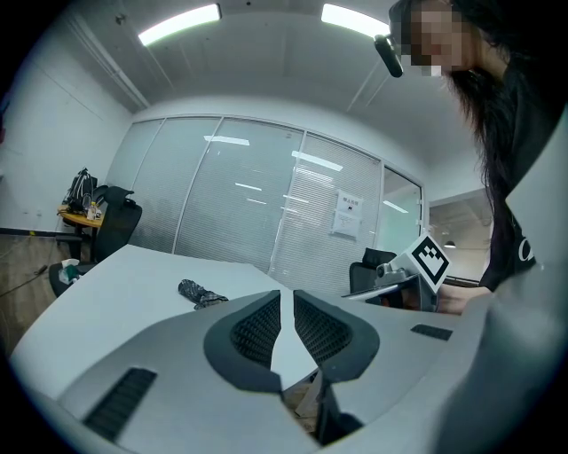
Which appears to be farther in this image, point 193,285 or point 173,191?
point 173,191

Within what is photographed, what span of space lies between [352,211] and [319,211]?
0.39 metres

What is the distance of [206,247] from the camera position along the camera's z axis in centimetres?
125.6

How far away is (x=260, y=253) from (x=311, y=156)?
1212 millimetres

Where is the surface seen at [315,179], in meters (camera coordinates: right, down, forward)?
(0.337, -0.515, 1.410)

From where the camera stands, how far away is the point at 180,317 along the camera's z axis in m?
0.06

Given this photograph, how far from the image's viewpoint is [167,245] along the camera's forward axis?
1206mm

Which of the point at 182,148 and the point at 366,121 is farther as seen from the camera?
the point at 366,121

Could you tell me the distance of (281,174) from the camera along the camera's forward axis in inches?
54.55

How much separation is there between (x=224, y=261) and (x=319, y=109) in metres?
2.31

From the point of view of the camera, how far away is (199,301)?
1.316 ft

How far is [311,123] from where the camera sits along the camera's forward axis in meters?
1.48

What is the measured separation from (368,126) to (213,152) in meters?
2.22

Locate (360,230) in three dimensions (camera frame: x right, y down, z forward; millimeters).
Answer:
(862, 54, 1406)

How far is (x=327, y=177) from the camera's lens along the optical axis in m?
1.43

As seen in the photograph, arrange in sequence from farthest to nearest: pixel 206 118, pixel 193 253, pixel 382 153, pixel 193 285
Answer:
pixel 382 153, pixel 206 118, pixel 193 253, pixel 193 285

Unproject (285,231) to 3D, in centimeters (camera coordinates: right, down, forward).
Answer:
(0.5, 5.7, 133.7)

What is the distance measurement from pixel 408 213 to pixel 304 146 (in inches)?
67.75

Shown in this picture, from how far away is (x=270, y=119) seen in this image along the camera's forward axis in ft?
4.68

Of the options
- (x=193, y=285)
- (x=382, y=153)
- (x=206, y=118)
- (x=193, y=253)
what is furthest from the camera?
(x=382, y=153)

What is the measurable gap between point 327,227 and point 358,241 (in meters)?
0.41

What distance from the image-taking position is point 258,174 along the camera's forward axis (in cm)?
136.4

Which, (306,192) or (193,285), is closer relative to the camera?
(193,285)
